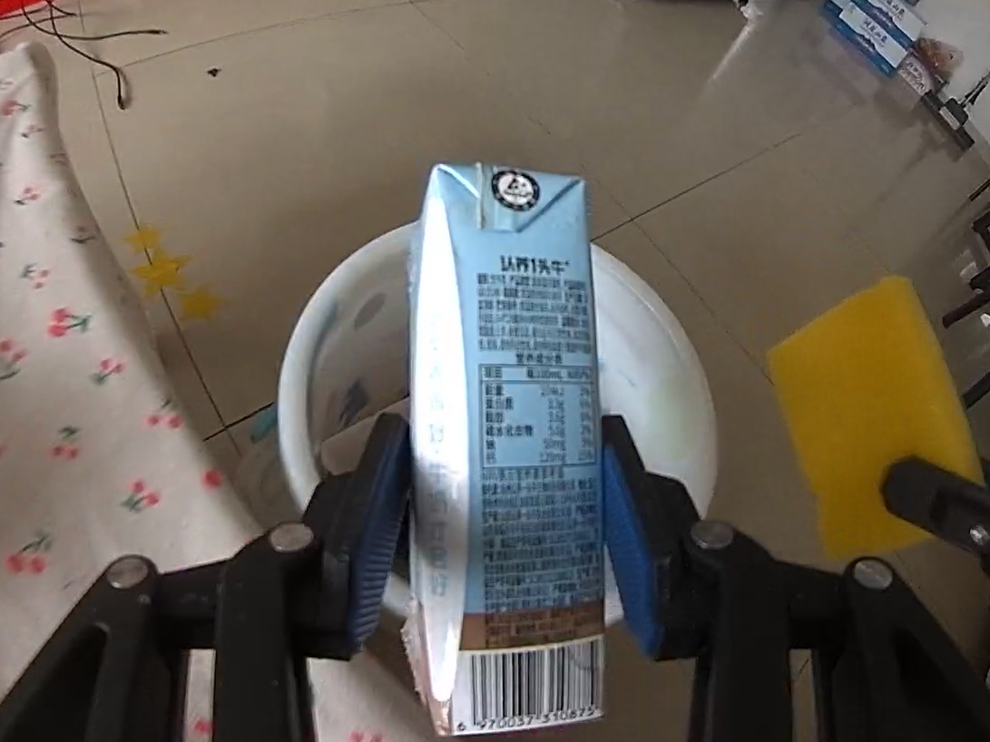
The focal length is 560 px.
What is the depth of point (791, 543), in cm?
56.6
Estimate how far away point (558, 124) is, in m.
0.852
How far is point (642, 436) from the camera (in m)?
0.277
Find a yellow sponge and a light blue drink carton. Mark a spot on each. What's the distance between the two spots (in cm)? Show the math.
Yellow sponge: at (862, 378), depth: about 14.7 cm
Light blue drink carton: at (504, 321), depth: about 10.7 cm
Offset in the image plane: about 11.6 cm
Depth offset = 14.7 - 10.7 = 4.0 cm
Total distance = sqrt(offset in the image plane^2 + depth offset^2) = sqrt(11.6^2 + 4.0^2) = 12.3 cm
